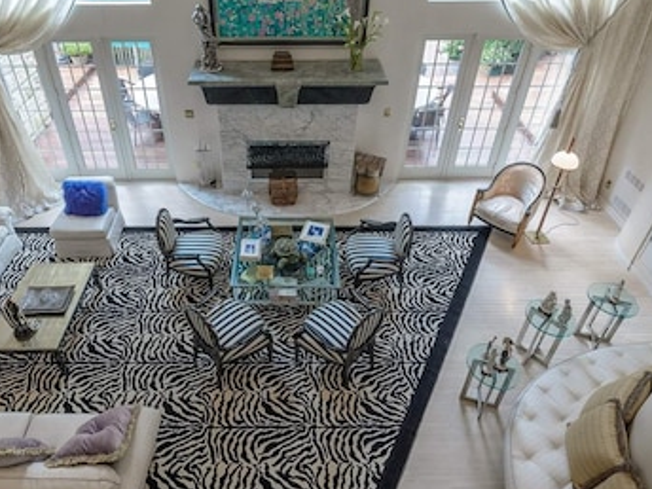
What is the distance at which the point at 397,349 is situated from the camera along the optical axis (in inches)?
211

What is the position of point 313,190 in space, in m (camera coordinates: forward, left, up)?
(7.25, 0.21, 0.83)

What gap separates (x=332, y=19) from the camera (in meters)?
5.81

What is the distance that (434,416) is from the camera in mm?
4872

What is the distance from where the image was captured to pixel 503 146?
758 centimetres

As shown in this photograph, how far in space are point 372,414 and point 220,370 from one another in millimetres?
1439

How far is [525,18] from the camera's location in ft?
19.4

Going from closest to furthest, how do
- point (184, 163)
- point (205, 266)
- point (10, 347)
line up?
point (10, 347)
point (205, 266)
point (184, 163)

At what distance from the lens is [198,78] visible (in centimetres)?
576

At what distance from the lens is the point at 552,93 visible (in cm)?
702

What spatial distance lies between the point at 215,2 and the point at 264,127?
170 centimetres

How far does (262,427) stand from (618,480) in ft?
8.63

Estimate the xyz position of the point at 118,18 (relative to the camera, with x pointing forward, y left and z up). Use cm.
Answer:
(559, 253, 276)

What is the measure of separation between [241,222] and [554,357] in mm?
3619

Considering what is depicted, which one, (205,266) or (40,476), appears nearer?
(40,476)

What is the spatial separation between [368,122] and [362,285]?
236 cm

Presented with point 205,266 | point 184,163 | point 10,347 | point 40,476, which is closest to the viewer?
point 40,476

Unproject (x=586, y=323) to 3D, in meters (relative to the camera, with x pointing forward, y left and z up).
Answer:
(5.81, -2.76, -0.79)

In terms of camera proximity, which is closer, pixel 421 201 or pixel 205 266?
pixel 205 266

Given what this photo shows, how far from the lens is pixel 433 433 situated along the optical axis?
4750mm

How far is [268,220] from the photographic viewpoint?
6108 millimetres

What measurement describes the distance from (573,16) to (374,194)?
3274 millimetres
